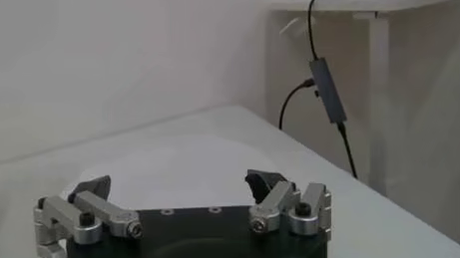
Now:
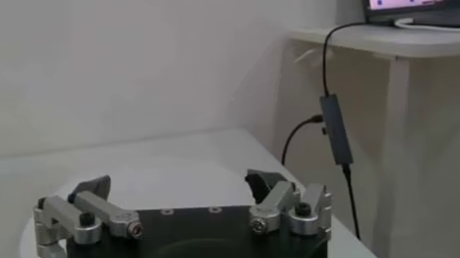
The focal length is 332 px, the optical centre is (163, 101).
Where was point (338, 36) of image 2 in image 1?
[320, 1]
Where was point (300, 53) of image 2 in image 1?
[284, 24]
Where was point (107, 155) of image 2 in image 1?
[111, 145]
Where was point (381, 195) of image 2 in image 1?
[374, 148]
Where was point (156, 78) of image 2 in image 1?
[149, 64]
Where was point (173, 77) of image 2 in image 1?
[165, 61]
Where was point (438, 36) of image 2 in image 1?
out of view
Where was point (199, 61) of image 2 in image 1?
[188, 42]
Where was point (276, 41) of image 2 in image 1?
[260, 15]
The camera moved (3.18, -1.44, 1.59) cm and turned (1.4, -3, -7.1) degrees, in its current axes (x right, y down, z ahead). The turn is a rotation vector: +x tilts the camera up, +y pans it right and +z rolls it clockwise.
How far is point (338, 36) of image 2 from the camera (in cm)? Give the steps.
In image 1: (320, 1)
Lens distortion: small
With the camera's turn undone = (320, 1) rotated by (-1.4, 3, 7.1) degrees = (352, 29)
Disparity in x = 352 - 338 = 14 px
Pixels from centre = 352 - 163 = 189 px
Depth = (focal length * move right - pixels from centre * move ahead) / disparity = (332 * 3.18 - 189 * 1.59) / 14 = (1055.76 - 300.51) / 14 = 755.25 / 14 = 53.9 cm
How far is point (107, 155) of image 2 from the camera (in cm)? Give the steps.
In image 1: (111, 145)
Lens distortion: small
With the camera's turn undone = (111, 145) rotated by (-1.4, 3, 7.1) degrees = (123, 147)
Disparity in x = 123 - 107 = 16 px
Pixels from centre = 123 - 163 = -40 px
Depth = (focal length * move right - pixels from centre * move ahead) / disparity = (332 * 3.18 - (-40) * 1.59) / 16 = (1055.76 - (-63.6)) / 16 = 1119.36 / 16 = 70.0 cm
